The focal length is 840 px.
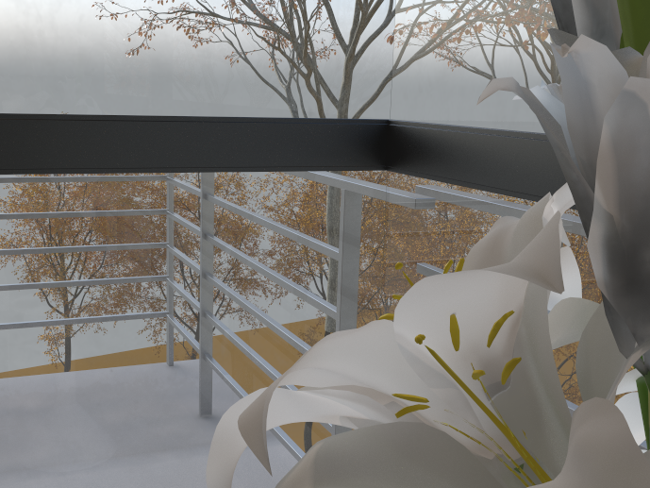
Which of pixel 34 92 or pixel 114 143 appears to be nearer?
pixel 114 143

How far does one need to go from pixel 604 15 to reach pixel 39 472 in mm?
6389

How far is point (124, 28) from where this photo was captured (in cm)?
382

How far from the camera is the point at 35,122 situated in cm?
129

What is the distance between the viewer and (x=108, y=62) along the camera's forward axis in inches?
149

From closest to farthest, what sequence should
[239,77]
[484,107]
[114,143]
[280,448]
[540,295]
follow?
[540,295]
[114,143]
[484,107]
[239,77]
[280,448]

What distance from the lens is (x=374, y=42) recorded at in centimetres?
424

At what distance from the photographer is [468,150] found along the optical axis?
131 centimetres

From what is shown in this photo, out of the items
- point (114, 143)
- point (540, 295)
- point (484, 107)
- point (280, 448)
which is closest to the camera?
point (540, 295)

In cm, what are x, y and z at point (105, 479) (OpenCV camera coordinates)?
(-165, 177, 621)

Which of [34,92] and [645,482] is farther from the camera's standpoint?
[34,92]

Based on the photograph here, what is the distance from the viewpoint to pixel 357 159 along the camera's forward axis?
1.53 meters

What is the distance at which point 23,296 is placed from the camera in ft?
11.8

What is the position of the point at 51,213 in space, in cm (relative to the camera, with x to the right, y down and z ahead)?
(-229, -25, 694)

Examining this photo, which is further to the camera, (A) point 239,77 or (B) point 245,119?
(A) point 239,77

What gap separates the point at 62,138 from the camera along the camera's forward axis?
1308 millimetres

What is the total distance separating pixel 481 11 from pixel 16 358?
40.4 feet

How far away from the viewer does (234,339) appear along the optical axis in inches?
276

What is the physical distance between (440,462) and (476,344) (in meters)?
0.05

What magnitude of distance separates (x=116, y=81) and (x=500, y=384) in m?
3.68

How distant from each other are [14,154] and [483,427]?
1114mm

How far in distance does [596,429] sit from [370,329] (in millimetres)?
107

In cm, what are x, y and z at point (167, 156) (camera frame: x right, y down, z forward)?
(-26, -15, 138)
